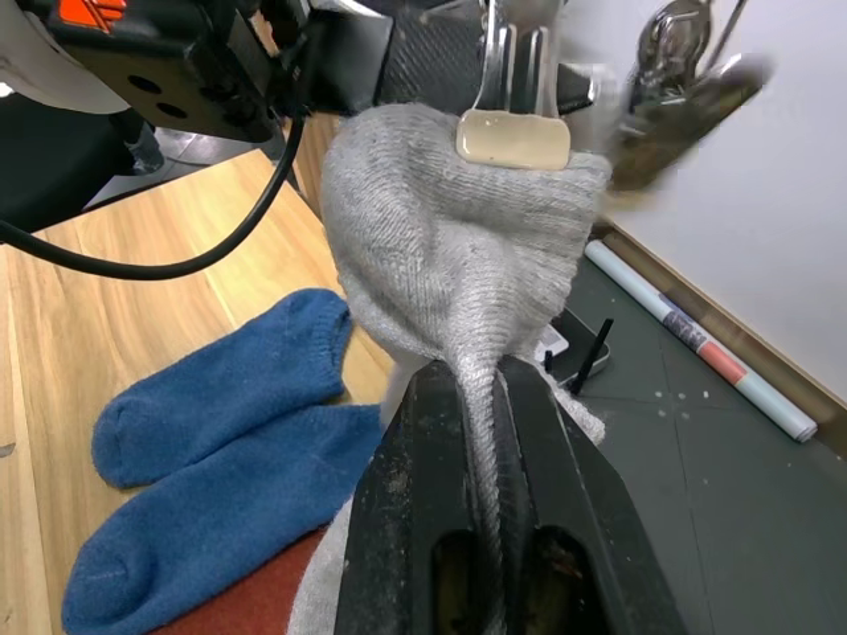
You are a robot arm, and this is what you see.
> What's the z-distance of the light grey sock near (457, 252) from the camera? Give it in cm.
Approximately 10.3 centimeters.
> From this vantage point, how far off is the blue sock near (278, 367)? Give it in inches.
Approximately 12.9 inches.
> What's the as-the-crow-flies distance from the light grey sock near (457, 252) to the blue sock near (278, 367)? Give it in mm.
Approximately 249 millimeters.
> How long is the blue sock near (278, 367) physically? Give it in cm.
Approximately 16.7 centimeters.
